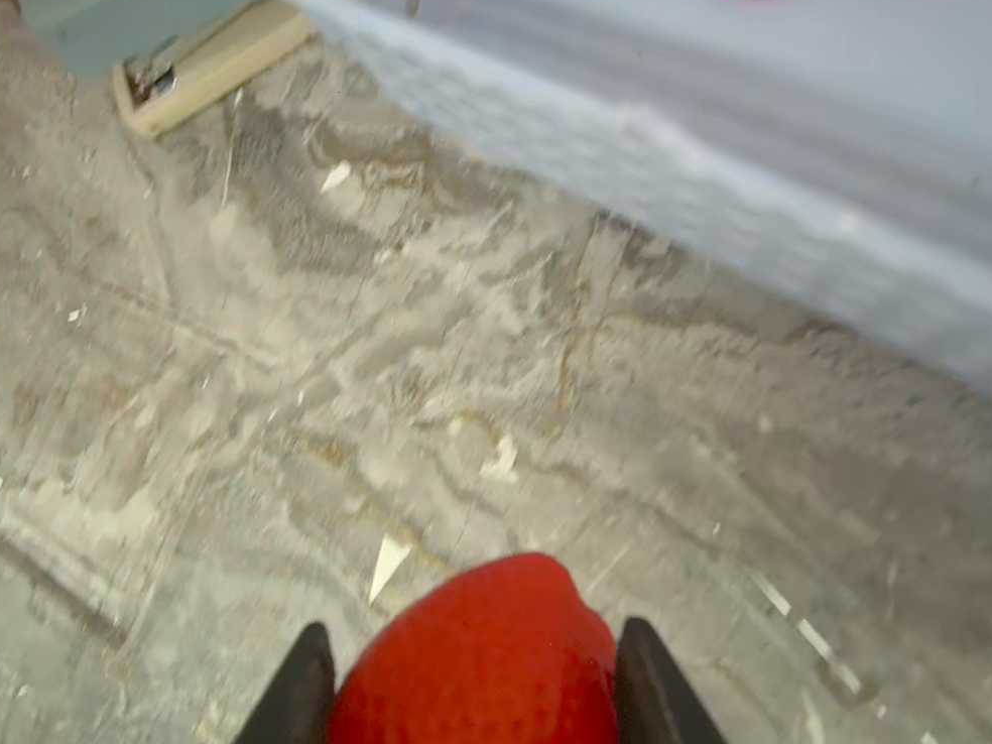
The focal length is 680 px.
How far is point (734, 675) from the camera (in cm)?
18.6
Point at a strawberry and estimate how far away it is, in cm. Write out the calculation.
Pixel: (475, 731)
Edge pixels: (330, 721), (615, 721)
Size in the image = 615 - 330 = 285 px
Physical size: about 3.4 cm
Distance = focal length * physical size / size in the image = 680 * 3.4 / 285 = 8.1 cm
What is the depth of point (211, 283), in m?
0.269
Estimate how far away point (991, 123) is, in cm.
20.2
